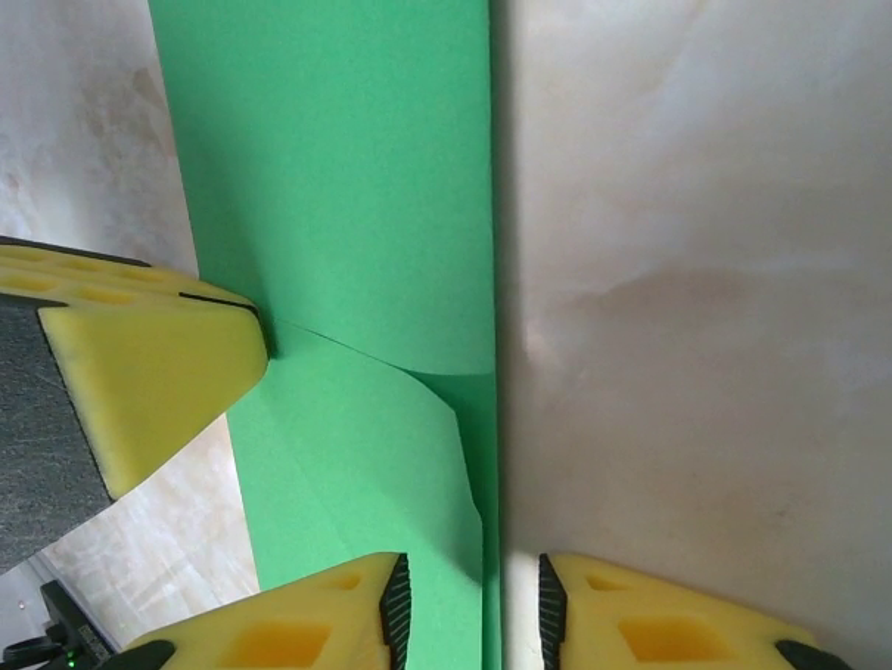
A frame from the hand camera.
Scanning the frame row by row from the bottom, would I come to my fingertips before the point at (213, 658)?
No.
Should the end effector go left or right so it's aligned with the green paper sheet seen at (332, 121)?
Pretty sure it's left.
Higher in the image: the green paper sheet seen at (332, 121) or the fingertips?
In the image, the green paper sheet seen at (332, 121) appears higher than the fingertips.
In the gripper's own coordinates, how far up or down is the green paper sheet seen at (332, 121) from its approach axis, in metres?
You'd move 0.066 m up.
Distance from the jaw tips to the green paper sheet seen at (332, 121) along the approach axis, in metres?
Approx. 0.035 m.
